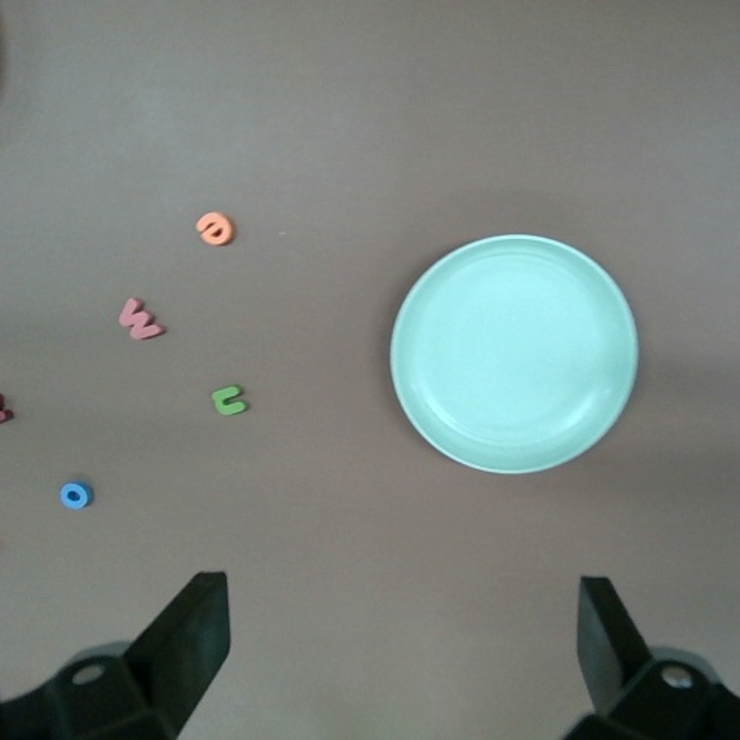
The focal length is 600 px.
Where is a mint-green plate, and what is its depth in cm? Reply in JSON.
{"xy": [514, 355], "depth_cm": 50.3}
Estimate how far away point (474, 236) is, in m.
0.488
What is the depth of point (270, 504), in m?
0.545
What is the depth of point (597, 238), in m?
0.486
